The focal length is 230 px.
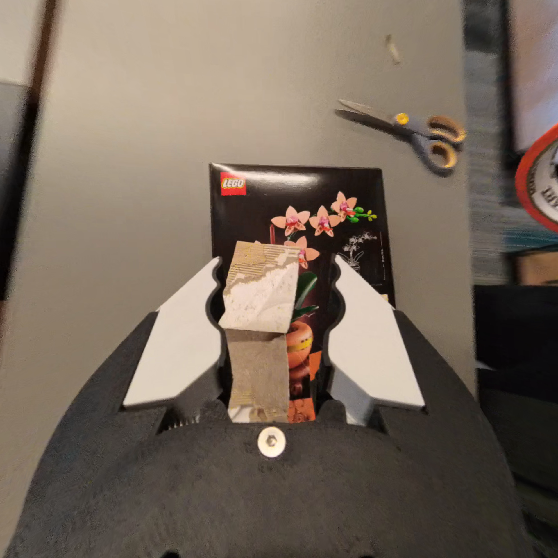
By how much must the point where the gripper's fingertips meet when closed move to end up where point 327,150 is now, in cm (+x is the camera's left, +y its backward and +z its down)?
(-6.9, -17.8, -16.8)

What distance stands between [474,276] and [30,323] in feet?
5.272

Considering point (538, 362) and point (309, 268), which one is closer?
point (309, 268)

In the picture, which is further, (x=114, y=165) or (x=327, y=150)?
(x=327, y=150)

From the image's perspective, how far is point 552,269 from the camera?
1168mm

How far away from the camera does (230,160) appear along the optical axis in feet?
1.012

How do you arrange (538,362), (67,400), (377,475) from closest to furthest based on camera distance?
(377,475)
(67,400)
(538,362)

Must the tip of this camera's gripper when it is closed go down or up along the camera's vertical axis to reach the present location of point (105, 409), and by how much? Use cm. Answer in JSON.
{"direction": "down", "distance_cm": 4.8}

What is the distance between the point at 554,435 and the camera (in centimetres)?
28.1

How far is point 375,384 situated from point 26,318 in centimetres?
35.4

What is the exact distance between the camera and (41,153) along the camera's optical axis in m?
0.274

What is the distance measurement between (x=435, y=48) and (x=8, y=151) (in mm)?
612

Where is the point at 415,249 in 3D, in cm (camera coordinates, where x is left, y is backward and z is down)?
(-19.6, -33.6, -4.2)

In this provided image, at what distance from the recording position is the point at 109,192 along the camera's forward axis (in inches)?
11.06

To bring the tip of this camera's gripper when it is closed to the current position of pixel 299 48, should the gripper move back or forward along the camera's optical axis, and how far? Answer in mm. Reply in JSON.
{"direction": "forward", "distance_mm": 188}

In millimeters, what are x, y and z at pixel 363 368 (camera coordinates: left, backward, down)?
(-25, -69, 27)

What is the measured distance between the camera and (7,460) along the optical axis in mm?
236

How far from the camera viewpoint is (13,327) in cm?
25.0

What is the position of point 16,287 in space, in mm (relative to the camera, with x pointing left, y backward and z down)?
(285, -255, 10)

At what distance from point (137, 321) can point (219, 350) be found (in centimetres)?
24.3

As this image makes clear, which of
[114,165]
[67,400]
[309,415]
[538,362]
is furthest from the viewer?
[538,362]

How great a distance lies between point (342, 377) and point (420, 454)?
0.076 ft

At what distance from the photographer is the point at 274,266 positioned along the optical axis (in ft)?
0.706

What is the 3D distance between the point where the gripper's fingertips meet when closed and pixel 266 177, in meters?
0.125

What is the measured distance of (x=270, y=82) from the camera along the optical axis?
0.328 m

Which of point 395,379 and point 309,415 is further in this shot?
point 309,415

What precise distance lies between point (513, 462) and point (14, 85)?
2.584ft
